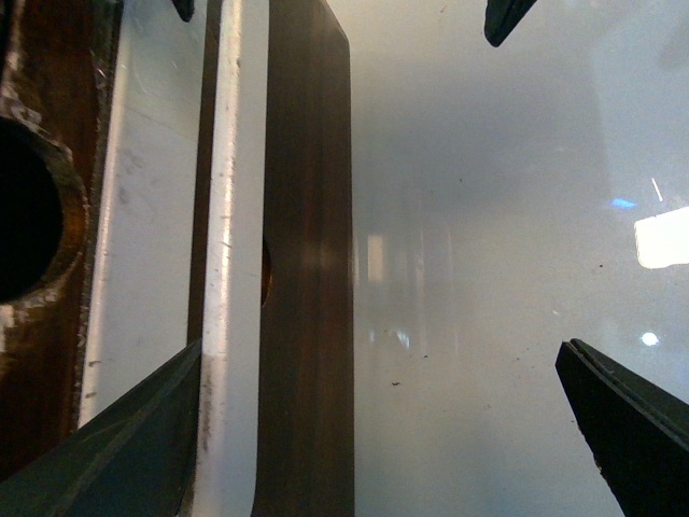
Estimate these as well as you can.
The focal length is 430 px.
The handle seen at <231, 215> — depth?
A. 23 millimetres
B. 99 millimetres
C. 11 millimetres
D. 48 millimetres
B.

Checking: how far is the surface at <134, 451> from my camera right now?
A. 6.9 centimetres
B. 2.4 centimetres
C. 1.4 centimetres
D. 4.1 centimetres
A.

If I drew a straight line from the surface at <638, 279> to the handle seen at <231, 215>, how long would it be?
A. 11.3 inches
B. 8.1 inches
B.

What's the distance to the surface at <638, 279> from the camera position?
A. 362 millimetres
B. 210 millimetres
B.

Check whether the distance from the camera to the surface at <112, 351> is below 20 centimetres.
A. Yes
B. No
A.

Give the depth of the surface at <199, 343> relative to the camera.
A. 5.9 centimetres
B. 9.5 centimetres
B.

